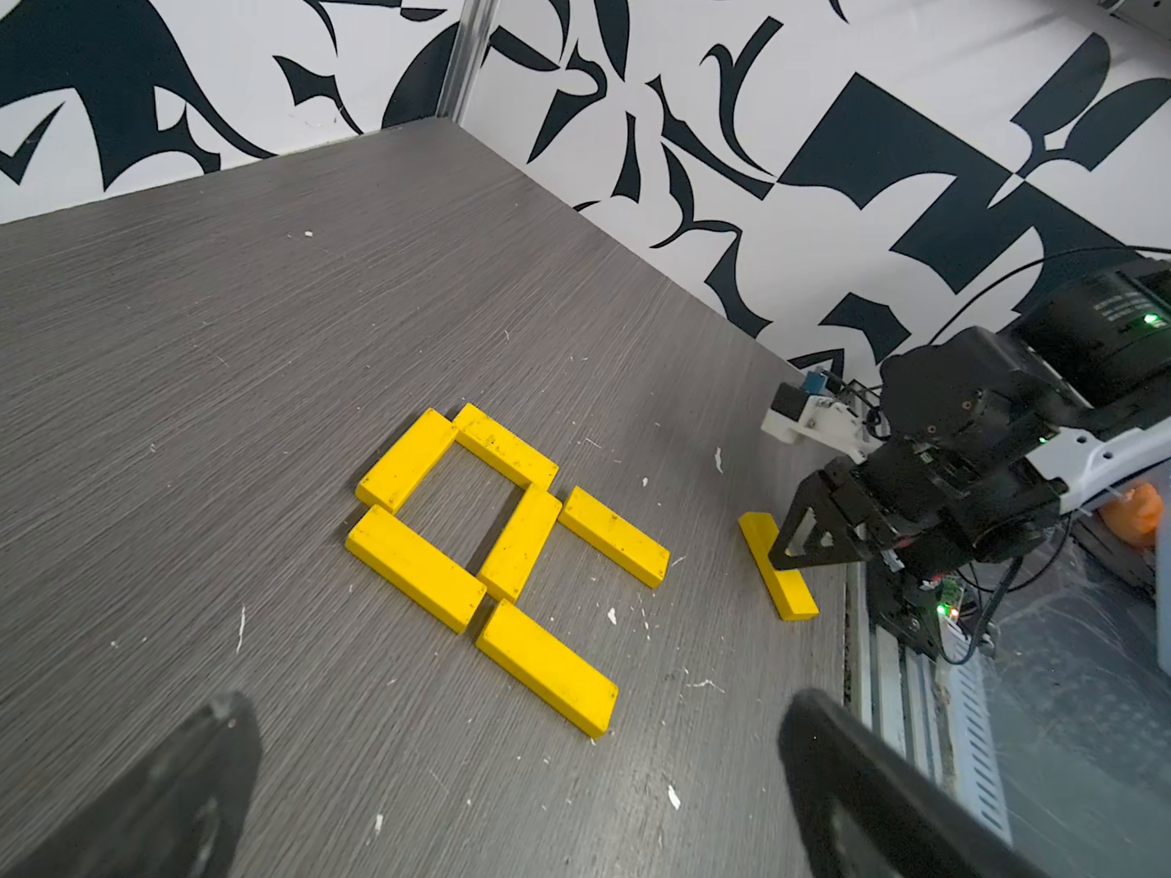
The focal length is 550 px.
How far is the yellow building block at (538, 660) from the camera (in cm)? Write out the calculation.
True span ≈ 9.0 cm
Edges: (488, 621), (610, 716)
Apparent span = √((610 − 488)² + (716 − 621)²) = 155 px
Distance from the camera = focal length × true span / apparent span = 550 × 9.0 / 155 = 31.9 cm
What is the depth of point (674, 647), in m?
0.398
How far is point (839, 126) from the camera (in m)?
0.676
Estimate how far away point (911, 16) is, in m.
0.602
